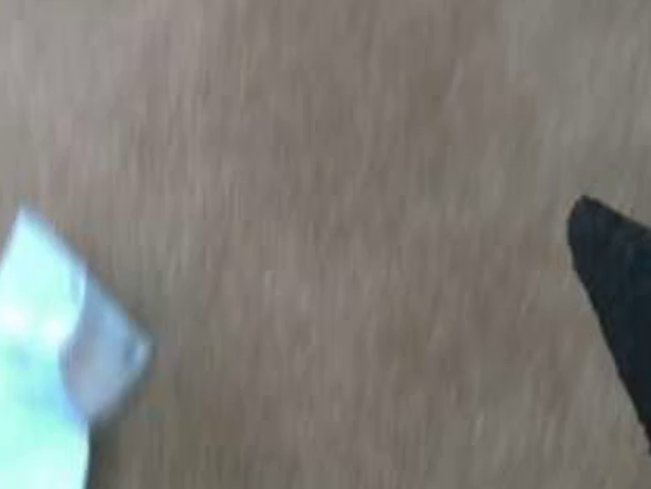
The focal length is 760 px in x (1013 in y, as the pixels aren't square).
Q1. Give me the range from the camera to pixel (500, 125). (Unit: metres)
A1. 0.316

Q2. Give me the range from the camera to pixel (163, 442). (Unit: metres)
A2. 0.291

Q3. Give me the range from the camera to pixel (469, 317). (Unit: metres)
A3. 0.285

